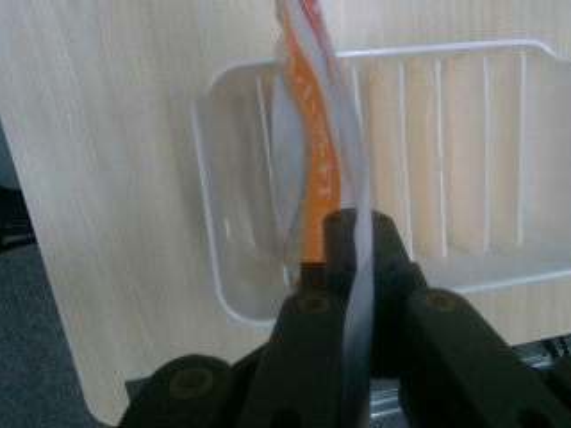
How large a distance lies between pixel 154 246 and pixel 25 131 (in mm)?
111

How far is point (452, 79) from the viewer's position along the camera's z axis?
0.268 metres

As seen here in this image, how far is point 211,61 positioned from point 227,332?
200 mm

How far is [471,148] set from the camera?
27.7cm

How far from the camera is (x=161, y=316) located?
0.301m

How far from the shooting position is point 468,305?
0.069m

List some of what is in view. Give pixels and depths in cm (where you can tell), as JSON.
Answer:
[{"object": "white ribbed plastic bin", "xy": [568, 161], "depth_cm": 23.3}, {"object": "orange-and-white snack packet", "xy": [316, 150]}]

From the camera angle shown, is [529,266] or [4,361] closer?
[529,266]

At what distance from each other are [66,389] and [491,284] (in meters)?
1.016

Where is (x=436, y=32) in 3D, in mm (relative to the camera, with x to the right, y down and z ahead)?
(109, -131, 271)

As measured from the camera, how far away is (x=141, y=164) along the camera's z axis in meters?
0.278

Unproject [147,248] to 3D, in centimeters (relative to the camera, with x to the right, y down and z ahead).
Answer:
(-9.9, 2.5, 29.0)

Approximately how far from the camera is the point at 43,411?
3.105 feet

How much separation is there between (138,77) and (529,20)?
0.284 m

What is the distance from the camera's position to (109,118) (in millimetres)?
270

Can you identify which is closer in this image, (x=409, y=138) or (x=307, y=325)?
(x=307, y=325)

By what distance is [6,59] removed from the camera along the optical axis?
0.259 metres
